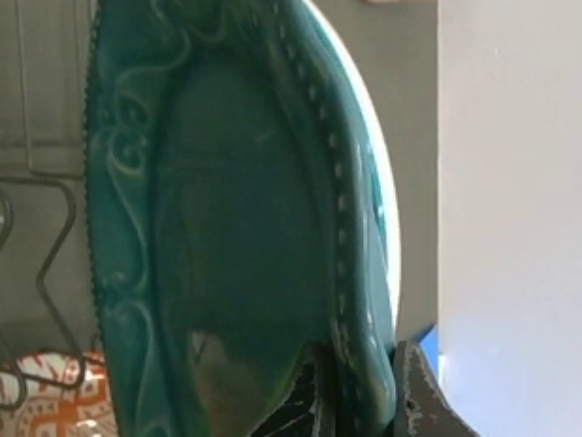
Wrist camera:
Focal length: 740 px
How do pixel (471, 187) and the teal scalloped plate at (223, 215) compare, which is closer to the camera?
1) pixel (471, 187) 2) the teal scalloped plate at (223, 215)
2
Which one is less deep in the scene, pixel (306, 42) or pixel (294, 292)?
1) pixel (294, 292) 2) pixel (306, 42)
2
Can you tell how far pixel (242, 193) is from the camera?
1) 462 mm 2) 298 mm 3) 192 mm 4) 124 mm
3
